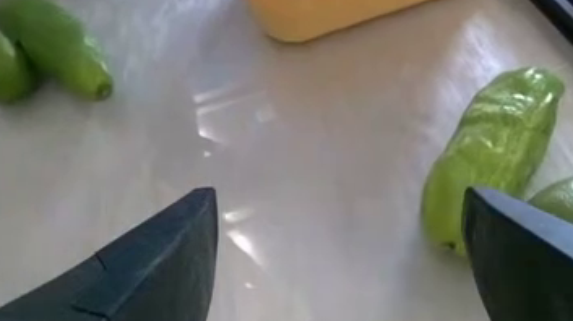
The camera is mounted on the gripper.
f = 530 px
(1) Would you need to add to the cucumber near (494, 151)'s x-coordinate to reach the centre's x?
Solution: no
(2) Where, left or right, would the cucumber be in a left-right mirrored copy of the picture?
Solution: left
